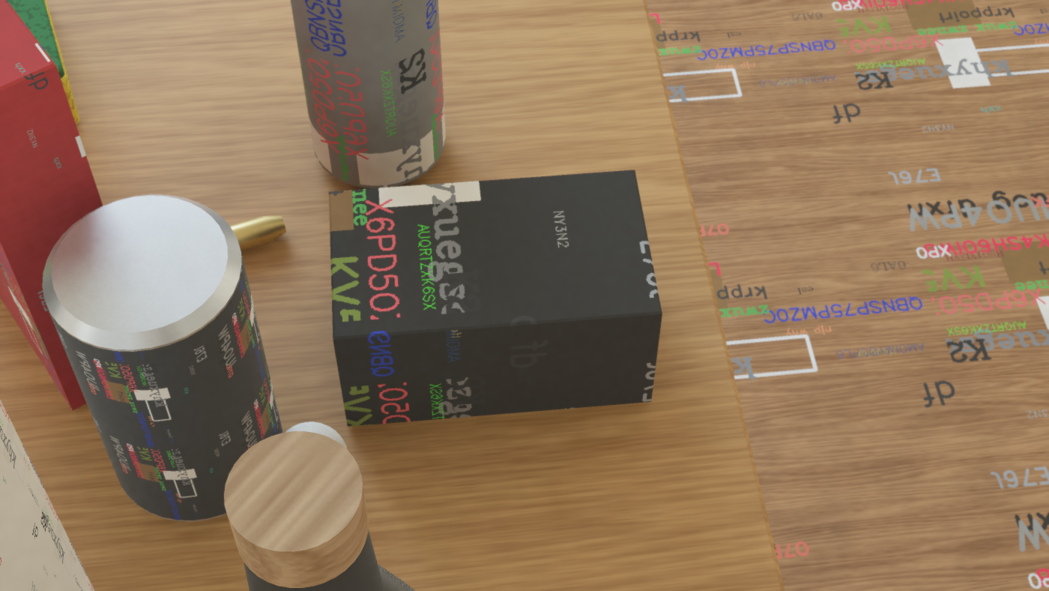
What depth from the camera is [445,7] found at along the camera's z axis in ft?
2.501

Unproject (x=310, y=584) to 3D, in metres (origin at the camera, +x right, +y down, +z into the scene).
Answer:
(-0.047, 0.064, 0.336)

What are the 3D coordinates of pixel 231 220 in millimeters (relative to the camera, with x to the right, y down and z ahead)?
(-130, -33, 679)

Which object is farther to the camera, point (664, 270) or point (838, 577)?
point (838, 577)

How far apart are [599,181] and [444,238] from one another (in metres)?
0.067

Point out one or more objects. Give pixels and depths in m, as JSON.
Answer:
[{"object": "can", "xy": [163, 348], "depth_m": 0.495}]

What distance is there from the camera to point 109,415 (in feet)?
1.741

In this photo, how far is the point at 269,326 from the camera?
2.112 ft

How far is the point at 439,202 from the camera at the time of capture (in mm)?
604

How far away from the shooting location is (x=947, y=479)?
1.466 metres

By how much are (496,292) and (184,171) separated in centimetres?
19.5

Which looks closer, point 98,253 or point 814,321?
point 98,253

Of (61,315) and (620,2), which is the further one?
(620,2)

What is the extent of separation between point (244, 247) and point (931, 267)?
1.107 m

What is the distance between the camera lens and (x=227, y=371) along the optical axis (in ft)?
1.721

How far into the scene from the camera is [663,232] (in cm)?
67.5

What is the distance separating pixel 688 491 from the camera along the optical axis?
59.6 centimetres

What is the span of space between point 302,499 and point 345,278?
10.08 inches
